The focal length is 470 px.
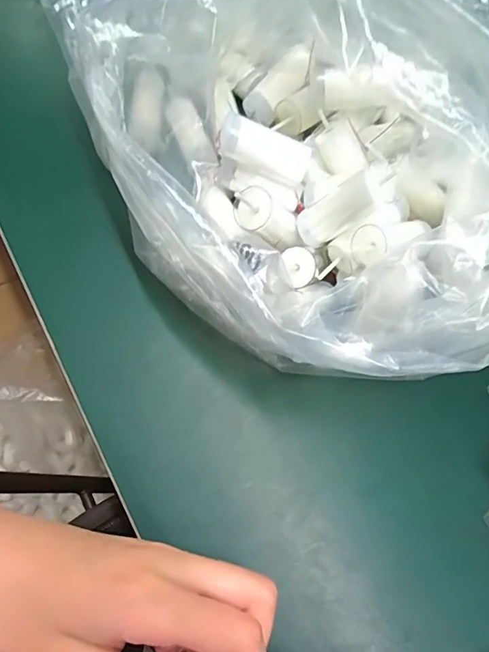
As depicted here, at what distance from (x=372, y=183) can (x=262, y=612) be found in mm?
204

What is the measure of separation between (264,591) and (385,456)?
0.118 meters

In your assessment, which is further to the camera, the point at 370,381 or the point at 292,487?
the point at 370,381

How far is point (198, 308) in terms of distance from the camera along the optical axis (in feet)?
0.969

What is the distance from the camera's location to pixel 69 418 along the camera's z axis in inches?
33.52

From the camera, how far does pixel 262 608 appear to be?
0.167m

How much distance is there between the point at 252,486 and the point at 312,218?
15.0cm

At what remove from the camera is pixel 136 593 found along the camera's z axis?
152mm

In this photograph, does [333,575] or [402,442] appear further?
[402,442]

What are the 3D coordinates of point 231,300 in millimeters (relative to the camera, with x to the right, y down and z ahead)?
(-5, -7, 241)

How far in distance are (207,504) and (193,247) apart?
133 millimetres

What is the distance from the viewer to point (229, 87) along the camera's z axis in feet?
1.094

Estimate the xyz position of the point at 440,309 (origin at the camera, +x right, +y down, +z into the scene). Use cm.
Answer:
(9.1, -0.3, 21.9)

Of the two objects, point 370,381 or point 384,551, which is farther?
point 370,381

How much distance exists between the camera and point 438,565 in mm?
226

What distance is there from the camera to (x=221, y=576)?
0.558 feet

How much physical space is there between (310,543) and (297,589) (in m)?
0.026

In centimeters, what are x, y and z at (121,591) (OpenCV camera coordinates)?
(-4.4, 9.6, 15.2)

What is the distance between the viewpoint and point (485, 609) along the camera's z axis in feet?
0.709

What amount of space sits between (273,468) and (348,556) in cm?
6.4

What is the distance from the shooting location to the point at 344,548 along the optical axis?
23.4 centimetres
